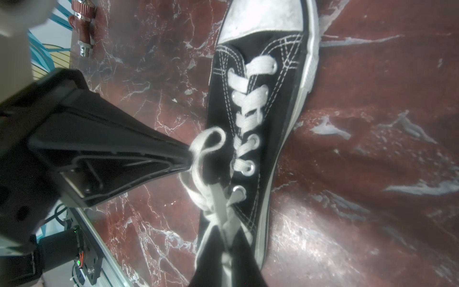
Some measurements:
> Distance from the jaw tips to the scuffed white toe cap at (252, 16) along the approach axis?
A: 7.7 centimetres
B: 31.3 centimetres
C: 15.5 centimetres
A
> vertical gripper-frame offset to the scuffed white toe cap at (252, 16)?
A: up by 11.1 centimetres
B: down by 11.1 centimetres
A
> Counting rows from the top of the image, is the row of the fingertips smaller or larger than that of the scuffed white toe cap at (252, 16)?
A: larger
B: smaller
A
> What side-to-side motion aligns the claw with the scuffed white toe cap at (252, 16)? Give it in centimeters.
right by 1.8 centimetres
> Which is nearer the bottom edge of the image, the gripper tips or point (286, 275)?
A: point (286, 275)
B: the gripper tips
A
